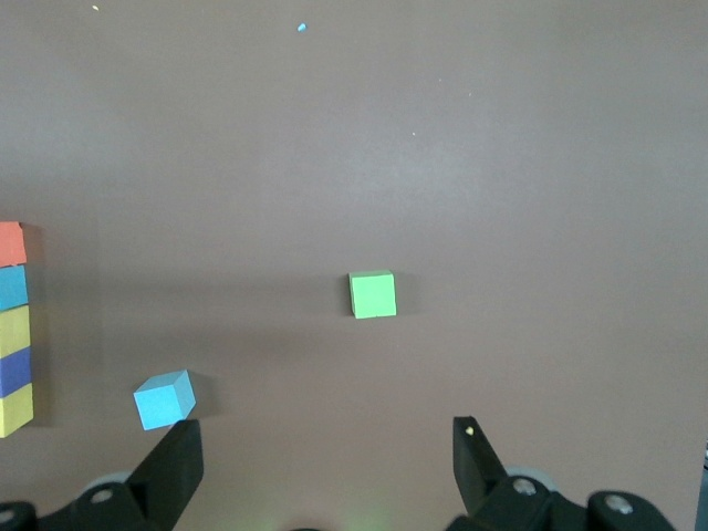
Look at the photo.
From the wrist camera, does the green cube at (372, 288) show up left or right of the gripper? Right, as far as I can tell.
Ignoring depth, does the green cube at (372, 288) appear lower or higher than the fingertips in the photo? In the photo, the green cube at (372, 288) appears higher than the fingertips.
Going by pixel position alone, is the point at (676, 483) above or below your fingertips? In the picture, the point at (676, 483) is below the fingertips.
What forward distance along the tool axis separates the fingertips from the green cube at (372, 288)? Around 441 mm to go.
